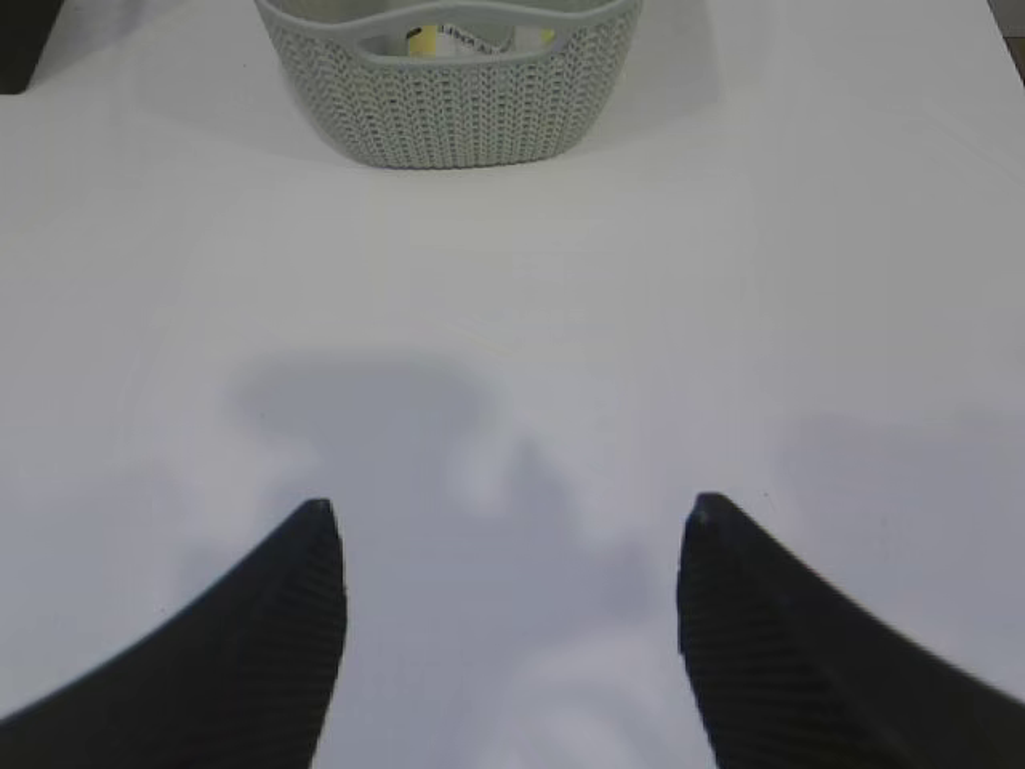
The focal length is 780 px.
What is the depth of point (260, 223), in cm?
34.5
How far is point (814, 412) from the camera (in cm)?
30.8
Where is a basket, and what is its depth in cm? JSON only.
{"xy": [401, 111], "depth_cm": 31.0}
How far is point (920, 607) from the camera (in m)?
0.276
